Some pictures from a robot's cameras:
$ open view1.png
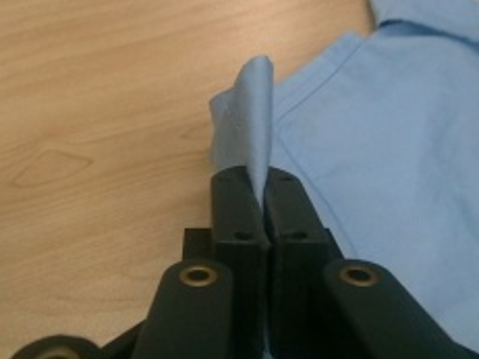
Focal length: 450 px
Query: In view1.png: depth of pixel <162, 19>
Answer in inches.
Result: 8.9 inches.
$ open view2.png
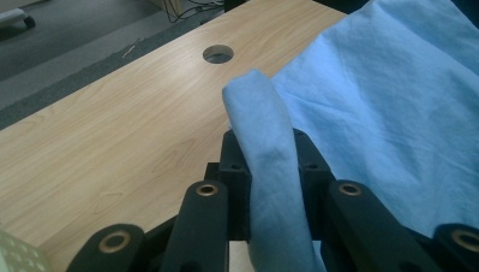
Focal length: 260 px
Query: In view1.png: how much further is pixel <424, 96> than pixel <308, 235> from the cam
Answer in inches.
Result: 4.6 inches.
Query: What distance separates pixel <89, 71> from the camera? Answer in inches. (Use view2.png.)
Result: 50.6 inches.
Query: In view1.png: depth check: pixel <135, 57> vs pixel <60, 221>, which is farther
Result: Pixel <135, 57>.
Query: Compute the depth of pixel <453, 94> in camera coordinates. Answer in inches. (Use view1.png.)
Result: 8.0 inches.
